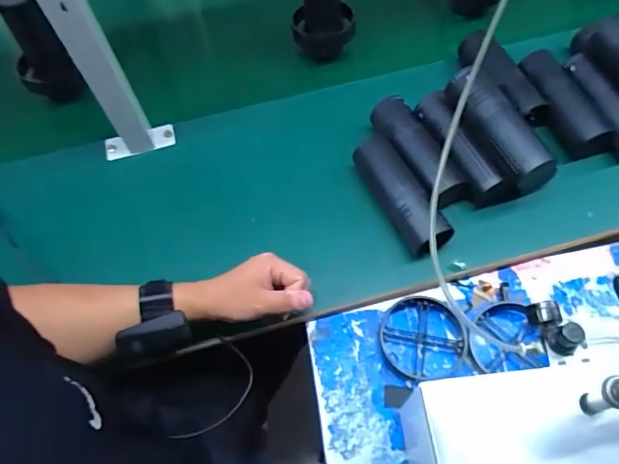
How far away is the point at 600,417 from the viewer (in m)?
0.39

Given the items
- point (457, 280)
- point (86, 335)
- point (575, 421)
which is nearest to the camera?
point (575, 421)

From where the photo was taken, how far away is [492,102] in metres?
0.60

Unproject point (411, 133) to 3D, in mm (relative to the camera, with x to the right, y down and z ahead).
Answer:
(136, -131, 648)

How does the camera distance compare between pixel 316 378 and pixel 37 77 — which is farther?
pixel 37 77

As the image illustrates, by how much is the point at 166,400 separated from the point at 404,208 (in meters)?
0.36

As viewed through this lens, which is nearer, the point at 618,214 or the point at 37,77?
the point at 618,214

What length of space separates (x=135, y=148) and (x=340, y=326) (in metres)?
0.38

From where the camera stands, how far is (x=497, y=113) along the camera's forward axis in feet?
1.98

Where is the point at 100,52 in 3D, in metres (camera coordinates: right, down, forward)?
(-0.239, -0.205, 0.557)

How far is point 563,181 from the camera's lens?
0.66 meters

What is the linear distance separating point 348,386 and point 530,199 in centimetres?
34.3

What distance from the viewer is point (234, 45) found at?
988mm

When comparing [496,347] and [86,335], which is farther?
[496,347]

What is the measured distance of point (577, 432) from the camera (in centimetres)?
38.8

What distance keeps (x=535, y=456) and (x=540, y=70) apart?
54.2 centimetres

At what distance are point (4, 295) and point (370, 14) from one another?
82.2 cm

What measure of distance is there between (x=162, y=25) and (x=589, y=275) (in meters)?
0.90

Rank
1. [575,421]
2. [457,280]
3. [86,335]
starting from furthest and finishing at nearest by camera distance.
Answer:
1. [457,280]
2. [86,335]
3. [575,421]

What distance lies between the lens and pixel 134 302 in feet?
1.68

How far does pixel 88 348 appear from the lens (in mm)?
488

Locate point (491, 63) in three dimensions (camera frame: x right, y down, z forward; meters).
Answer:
(0.255, -0.236, 0.681)

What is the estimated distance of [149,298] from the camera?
0.52 meters
